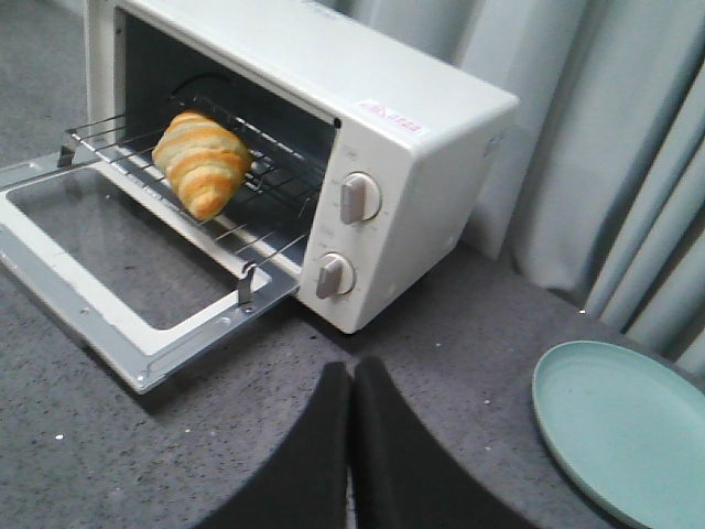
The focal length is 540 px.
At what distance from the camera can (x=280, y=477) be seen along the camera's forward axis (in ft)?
0.235

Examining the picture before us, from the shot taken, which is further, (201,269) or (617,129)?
(617,129)

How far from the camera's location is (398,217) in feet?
1.305

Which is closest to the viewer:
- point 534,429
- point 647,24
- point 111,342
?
point 111,342

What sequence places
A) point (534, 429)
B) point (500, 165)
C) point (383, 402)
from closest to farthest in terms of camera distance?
point (383, 402), point (534, 429), point (500, 165)

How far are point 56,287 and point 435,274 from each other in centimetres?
37.6

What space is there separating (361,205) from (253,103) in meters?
0.308

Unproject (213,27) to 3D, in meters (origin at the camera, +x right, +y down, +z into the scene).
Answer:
(-0.120, -0.189, 0.454)

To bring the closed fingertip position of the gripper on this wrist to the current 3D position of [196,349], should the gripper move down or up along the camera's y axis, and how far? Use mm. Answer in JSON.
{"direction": "down", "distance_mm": 39}

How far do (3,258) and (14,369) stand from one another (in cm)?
9.5

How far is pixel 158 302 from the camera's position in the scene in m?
0.473

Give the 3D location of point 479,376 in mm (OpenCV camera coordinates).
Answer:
(115, 115, 504)

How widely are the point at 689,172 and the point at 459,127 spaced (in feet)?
0.881

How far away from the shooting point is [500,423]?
1.522 feet

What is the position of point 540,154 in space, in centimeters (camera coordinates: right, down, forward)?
(21.3, -11.4, 62.8)

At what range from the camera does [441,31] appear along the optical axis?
0.626 metres

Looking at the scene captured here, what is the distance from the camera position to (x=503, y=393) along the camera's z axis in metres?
0.493

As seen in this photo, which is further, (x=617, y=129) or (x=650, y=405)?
(x=617, y=129)

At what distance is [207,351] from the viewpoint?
1.462 ft

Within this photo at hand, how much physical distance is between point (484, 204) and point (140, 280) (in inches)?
15.51

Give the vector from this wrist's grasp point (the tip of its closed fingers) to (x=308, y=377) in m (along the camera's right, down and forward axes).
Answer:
(-0.041, 0.072, 0.335)

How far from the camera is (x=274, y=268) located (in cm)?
48.6

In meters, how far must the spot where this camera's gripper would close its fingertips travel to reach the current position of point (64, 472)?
0.309

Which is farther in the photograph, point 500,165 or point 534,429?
point 500,165

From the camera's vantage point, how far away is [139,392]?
365mm

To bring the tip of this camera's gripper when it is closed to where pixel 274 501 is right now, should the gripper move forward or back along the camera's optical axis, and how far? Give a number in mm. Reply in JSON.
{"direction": "back", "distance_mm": 51}

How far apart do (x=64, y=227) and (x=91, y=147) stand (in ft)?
0.276
